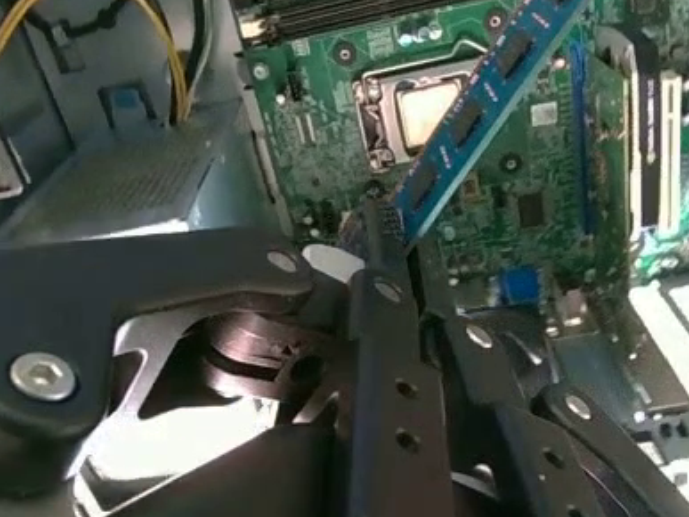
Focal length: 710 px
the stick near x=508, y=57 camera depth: 0.155 metres
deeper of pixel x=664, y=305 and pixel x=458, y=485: Pixel x=664, y=305
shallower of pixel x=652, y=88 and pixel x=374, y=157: Pixel x=652, y=88
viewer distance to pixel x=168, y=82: 0.373 metres
